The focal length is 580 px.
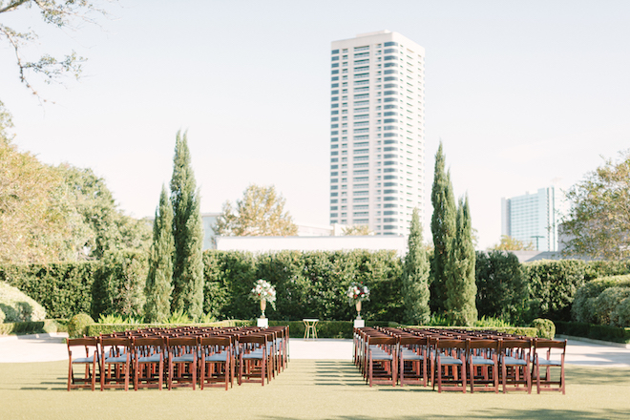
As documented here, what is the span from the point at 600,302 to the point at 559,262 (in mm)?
2585

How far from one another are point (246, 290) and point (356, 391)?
12270 millimetres

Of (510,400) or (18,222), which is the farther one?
(18,222)

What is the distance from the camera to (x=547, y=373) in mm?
8859

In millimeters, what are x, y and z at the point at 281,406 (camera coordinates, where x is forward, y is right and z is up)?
(6977, -409, -2367)

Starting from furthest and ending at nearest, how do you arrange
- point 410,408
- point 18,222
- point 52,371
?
point 18,222, point 52,371, point 410,408

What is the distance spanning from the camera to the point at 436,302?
61.3ft

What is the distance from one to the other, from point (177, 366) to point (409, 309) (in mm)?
10018

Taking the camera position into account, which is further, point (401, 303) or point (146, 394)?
point (401, 303)

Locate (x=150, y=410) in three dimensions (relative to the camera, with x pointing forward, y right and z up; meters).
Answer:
(6.63, -1.89, -2.30)

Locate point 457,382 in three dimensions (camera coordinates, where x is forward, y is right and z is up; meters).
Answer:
(8.52, 2.10, -2.54)

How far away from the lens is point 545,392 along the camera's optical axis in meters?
8.39

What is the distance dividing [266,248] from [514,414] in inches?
834

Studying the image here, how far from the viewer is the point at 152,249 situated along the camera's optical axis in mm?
17984

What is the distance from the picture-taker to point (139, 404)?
7.08 metres

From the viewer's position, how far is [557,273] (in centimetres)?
2116

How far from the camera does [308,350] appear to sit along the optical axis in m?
14.8

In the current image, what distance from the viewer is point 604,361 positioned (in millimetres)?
12891

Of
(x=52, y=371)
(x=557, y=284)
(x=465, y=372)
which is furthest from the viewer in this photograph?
(x=557, y=284)

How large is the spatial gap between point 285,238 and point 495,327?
13138 millimetres

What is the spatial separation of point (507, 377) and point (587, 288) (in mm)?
12770

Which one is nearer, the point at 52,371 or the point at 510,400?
the point at 510,400

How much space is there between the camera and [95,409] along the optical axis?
22.1 feet
